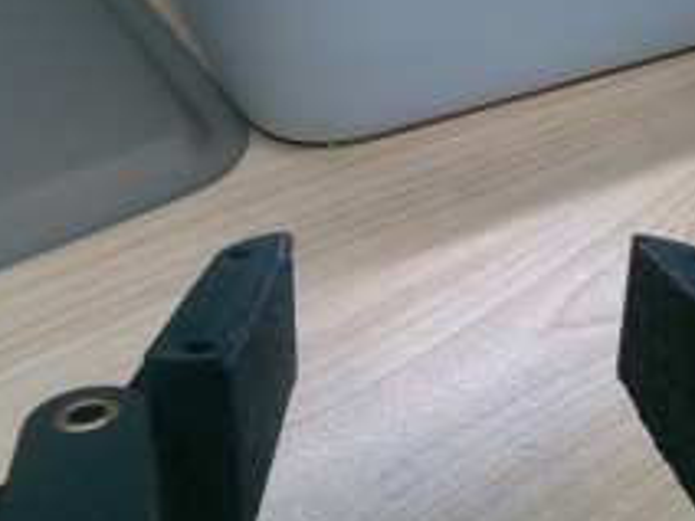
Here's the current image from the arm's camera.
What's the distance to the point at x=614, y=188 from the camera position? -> approximately 19.7 centimeters
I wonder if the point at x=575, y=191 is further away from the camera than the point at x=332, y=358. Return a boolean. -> true
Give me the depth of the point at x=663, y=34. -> approximately 22.9 centimeters
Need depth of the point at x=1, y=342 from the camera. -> approximately 16.2 centimeters
